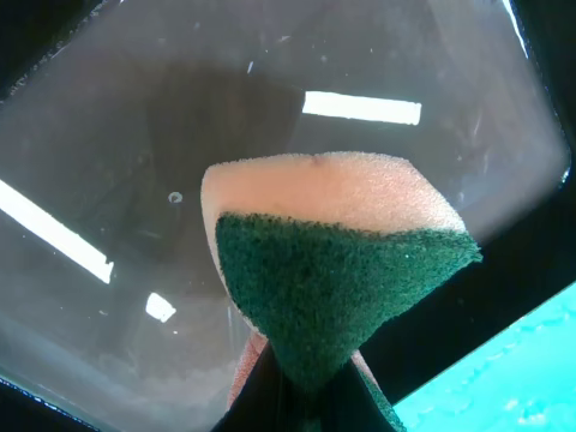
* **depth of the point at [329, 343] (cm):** 7
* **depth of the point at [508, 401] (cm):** 24
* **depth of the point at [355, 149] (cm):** 15
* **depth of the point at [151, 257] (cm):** 16
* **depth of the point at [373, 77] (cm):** 14
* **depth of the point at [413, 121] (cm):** 15
